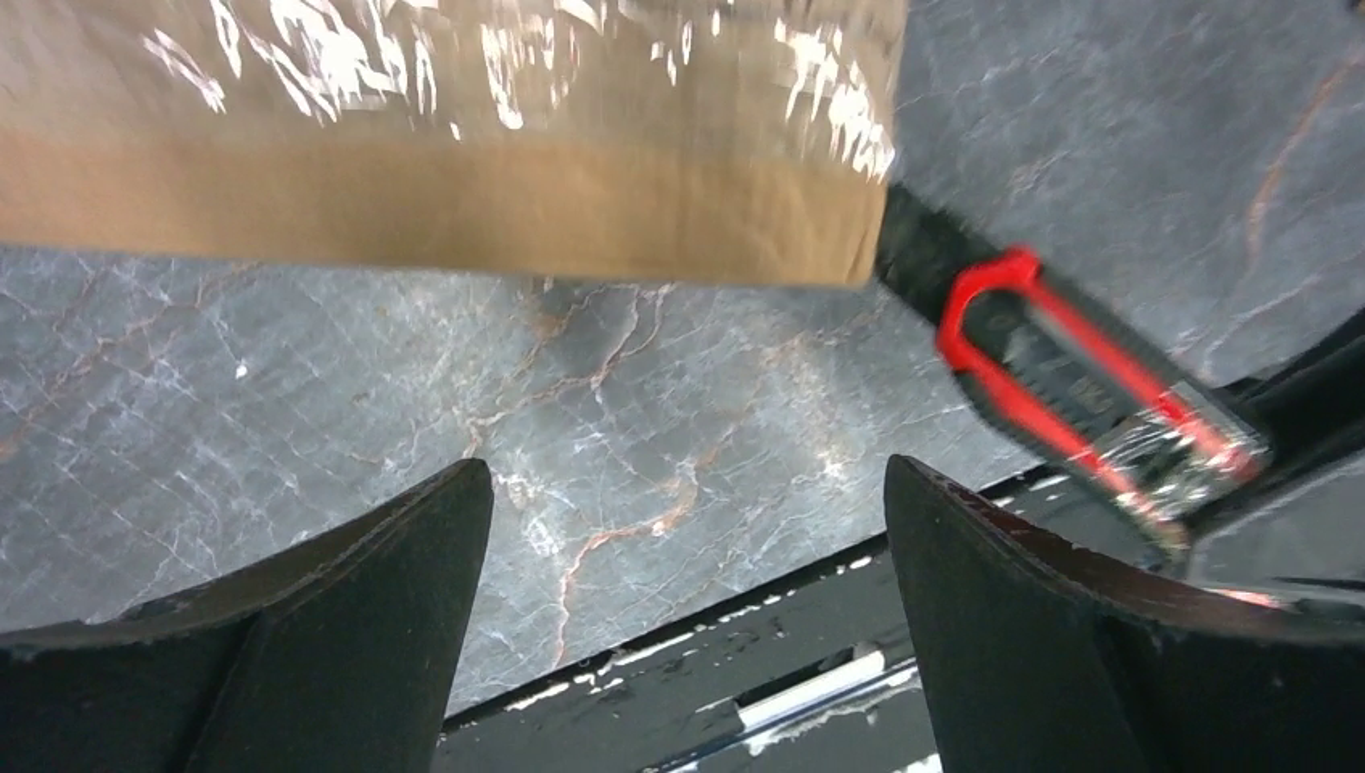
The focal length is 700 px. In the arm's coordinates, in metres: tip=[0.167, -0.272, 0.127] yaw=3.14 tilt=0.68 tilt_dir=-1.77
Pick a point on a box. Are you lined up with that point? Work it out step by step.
Box: at (565, 137)
Where the gripper would land if it went straight down: (637, 372)
Gap right in the picture ≈ -0.022 m
Gap up in the picture ≈ 0.068 m
Picture right, in the arm's axes = (cos(yaw), sin(yaw)) = (cos(3.14), sin(3.14)) = (-1.000, 0.002)
Picture up, in the arm's axes = (-sin(yaw), cos(yaw)) = (-0.002, -1.000)
Move = gap right * picture right + gap up * picture up = -0.022 * (-1.000, 0.002) + 0.068 * (-0.002, -1.000) = (0.022, -0.068) m
Target = tip + move = (0.167, -0.272) + (0.022, -0.068) = (0.189, -0.340) m
Length of the move = sqrt(0.022^2 + (-0.068)^2) = 0.071 m
Lined up (within 0.02 m)? 0.071 >= 0.02, so no
